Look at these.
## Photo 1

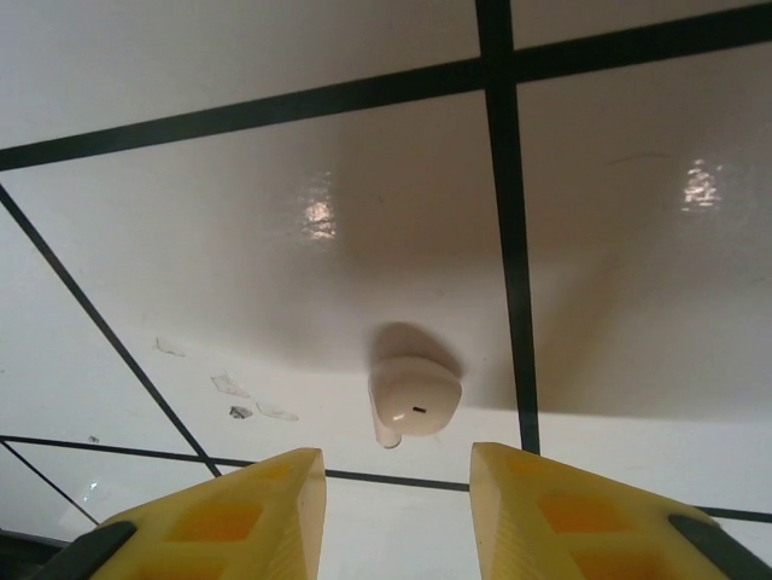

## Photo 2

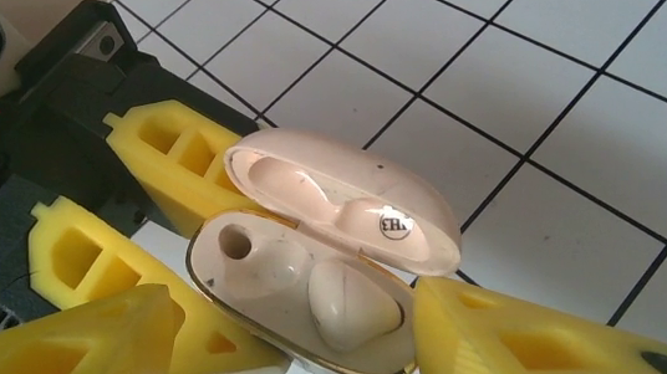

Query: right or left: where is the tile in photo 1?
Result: Left
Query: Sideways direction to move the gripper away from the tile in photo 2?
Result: Left
